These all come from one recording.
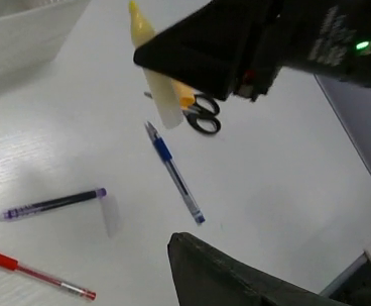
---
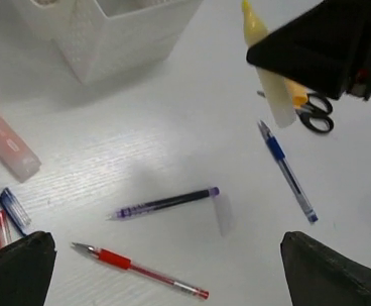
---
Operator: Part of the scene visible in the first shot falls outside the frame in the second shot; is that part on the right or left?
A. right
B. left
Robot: A
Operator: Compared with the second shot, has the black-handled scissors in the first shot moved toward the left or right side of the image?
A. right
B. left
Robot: B
